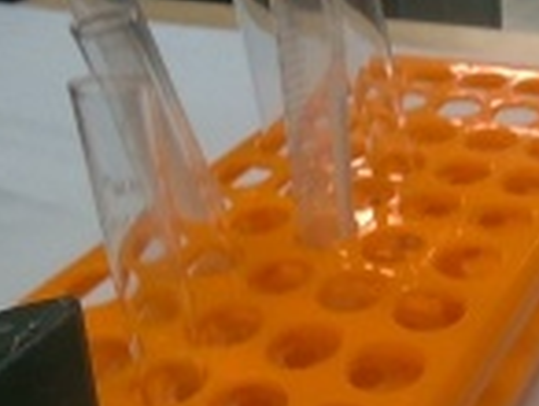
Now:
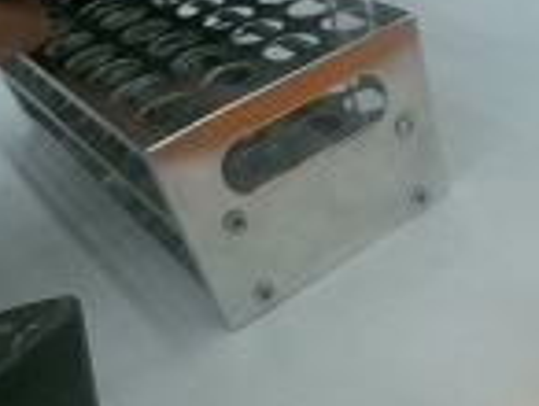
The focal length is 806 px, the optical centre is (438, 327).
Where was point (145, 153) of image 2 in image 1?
out of view
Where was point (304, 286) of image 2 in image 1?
out of view
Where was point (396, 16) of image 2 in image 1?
out of view
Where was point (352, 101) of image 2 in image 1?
out of view
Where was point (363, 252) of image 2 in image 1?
out of view
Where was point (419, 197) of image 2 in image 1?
out of view
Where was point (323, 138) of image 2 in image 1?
out of view
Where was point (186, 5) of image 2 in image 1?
out of view
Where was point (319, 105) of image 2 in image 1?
out of view
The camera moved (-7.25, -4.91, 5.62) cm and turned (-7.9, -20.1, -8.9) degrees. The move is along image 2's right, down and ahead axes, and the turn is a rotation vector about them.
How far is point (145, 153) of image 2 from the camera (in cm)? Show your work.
Match in image 1: out of view, so can't triangulate
Estimated depth ≈ 23.4 cm
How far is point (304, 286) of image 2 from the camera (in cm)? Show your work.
Match in image 1: out of view, so can't triangulate
Estimated depth ≈ 29.1 cm
